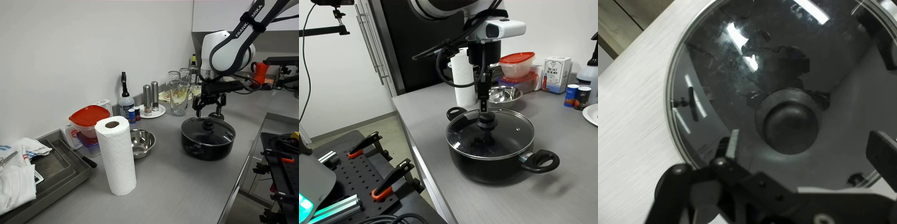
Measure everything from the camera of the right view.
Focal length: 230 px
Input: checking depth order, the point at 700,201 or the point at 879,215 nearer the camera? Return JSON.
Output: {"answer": "point at 879,215"}
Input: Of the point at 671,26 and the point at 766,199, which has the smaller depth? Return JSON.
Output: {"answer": "point at 766,199"}
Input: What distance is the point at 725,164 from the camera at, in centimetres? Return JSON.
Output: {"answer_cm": 11.3}
